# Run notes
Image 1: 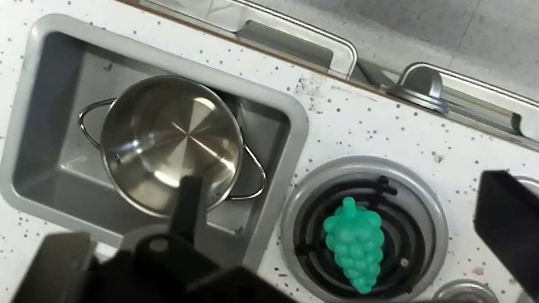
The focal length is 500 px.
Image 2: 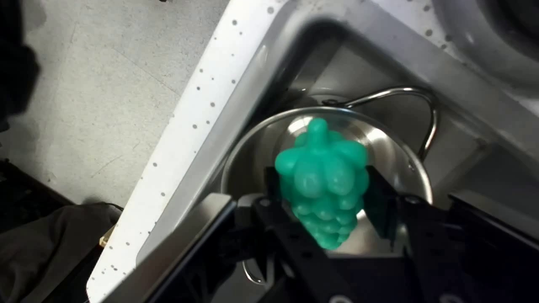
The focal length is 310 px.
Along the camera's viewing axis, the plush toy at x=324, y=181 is 5.5 inches out.
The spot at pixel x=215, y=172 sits 8.1 inches from the camera.
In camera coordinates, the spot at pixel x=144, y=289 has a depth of 3.0 inches.
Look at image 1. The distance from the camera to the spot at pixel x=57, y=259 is 4.0 inches.
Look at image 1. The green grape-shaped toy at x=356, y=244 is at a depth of 15.9 inches.
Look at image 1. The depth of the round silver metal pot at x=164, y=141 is 19.1 inches.
